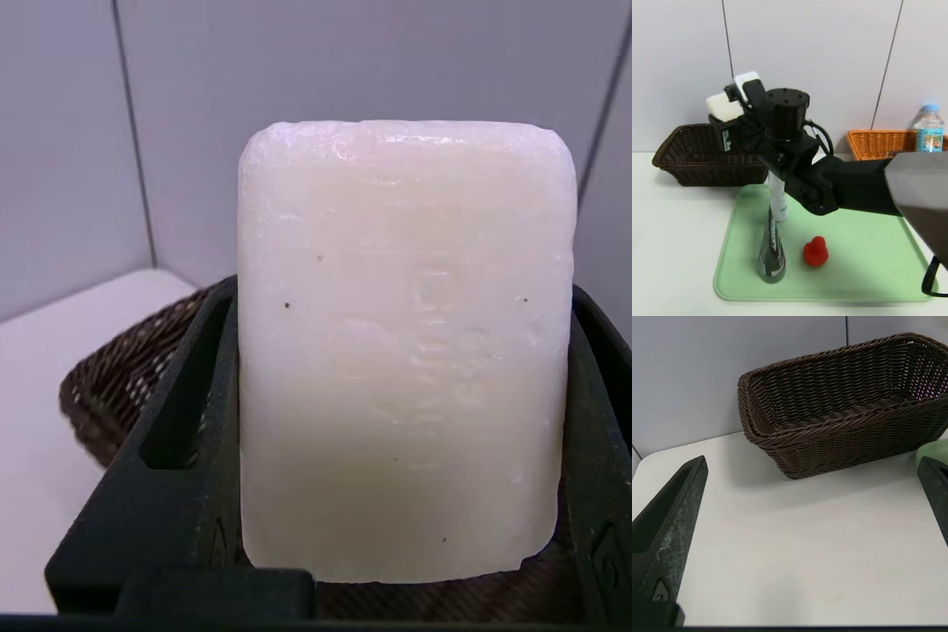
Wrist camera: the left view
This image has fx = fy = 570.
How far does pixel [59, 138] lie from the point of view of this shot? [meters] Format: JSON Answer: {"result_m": 0.491}
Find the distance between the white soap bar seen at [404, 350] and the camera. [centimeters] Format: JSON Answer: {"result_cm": 10.4}
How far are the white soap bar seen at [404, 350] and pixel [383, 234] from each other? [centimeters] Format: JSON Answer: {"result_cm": 2.2}
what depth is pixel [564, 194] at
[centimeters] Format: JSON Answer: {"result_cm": 10.3}
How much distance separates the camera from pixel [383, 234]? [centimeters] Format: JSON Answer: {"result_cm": 10.2}
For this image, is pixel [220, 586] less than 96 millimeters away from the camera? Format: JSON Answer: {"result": true}
